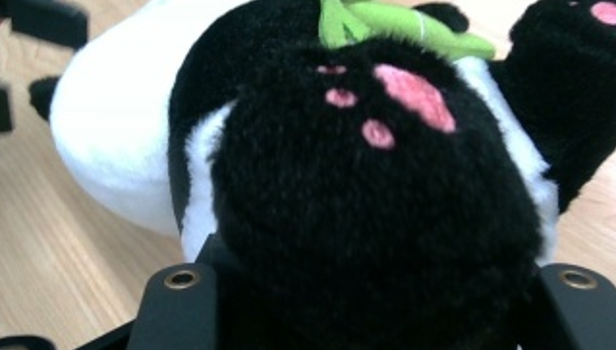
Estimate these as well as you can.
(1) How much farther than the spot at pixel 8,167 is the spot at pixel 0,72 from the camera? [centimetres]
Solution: 7 cm.
